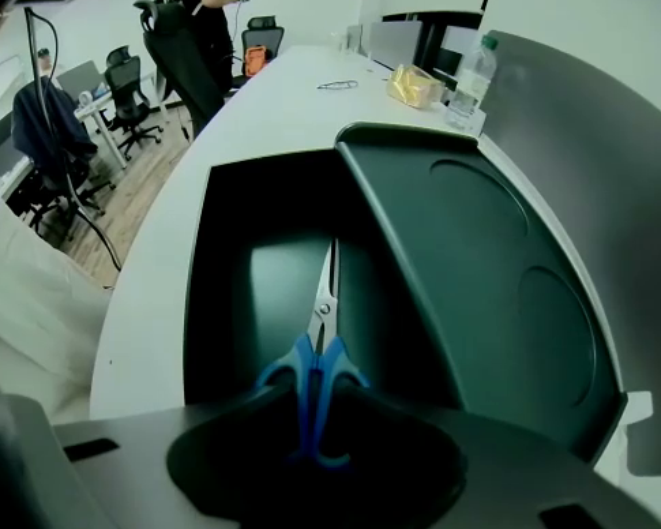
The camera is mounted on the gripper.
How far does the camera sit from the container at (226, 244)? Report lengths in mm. Estimated at 158 millimetres.
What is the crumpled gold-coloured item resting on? The white table
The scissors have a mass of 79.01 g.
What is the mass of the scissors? 79.01 g
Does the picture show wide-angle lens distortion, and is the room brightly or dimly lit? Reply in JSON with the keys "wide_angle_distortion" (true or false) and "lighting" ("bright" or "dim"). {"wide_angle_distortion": true, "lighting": "bright"}
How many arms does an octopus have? An octopus has eight arms.
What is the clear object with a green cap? It is a plastic bottle.
